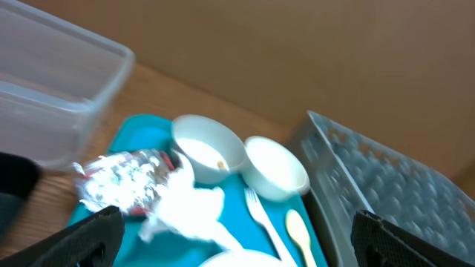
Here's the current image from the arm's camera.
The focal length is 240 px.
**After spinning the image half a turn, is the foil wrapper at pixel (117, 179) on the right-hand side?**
yes

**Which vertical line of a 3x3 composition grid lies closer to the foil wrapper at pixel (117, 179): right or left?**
left

